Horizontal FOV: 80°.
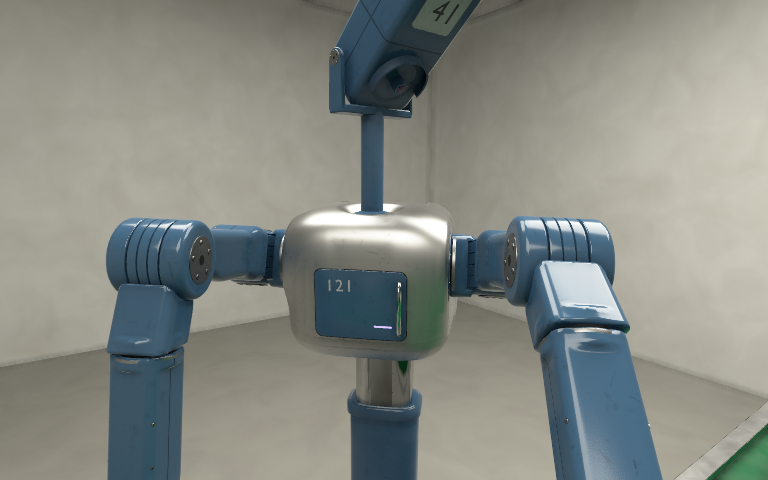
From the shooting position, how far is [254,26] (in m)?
4.053

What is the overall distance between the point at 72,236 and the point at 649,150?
172.19 inches

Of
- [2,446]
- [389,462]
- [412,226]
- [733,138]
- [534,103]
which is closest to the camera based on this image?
[412,226]

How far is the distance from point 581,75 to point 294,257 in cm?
378.4

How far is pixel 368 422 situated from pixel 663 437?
2.233 meters

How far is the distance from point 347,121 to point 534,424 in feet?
10.895

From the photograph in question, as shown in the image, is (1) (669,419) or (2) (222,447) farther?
(1) (669,419)

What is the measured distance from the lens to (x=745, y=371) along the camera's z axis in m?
3.033

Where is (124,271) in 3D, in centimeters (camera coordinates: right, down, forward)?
(-28.9, 3.5, 51.2)

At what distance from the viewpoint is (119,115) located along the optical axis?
11.625ft

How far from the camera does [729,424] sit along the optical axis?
2.636 metres

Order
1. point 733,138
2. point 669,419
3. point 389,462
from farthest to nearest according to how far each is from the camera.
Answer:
point 733,138 → point 669,419 → point 389,462

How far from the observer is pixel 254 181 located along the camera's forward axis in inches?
166.14

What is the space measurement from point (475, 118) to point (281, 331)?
288.5 centimetres

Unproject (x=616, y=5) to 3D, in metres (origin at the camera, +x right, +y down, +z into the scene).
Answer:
(1.791, -1.806, 3.536)

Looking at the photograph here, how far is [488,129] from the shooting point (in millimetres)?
4657

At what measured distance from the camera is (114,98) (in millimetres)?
3511

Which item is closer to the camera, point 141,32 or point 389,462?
point 389,462

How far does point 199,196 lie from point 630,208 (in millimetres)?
3528

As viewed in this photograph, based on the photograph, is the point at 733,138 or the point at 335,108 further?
the point at 733,138

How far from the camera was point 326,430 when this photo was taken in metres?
2.532

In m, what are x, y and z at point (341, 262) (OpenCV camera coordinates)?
(-0.071, 0.037, 0.763)

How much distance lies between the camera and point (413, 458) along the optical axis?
1054 millimetres
